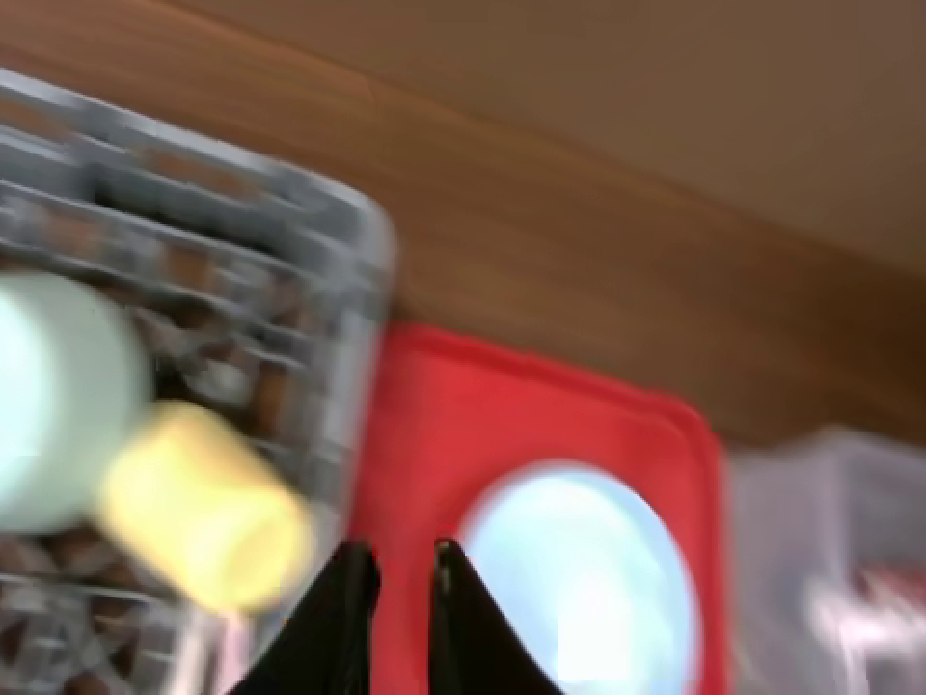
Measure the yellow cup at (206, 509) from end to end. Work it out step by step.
True size ≈ 9.4 cm
Edge pixels: (127, 447), (297, 580)
Size in the image = √((297 − 127)² + (580 − 447)²) = 216 px
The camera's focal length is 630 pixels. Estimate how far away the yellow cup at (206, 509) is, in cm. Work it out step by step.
Distance = focal length × true size ÷ size in the image = 630 × 9.4 ÷ 216 = 27.4 cm
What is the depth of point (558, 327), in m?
0.48
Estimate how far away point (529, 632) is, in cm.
39.6
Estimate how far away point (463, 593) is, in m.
0.07
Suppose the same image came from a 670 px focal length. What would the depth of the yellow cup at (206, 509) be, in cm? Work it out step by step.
Distance = focal length × true size ÷ size in the image = 670 × 9.4 ÷ 216 = 29.2 cm
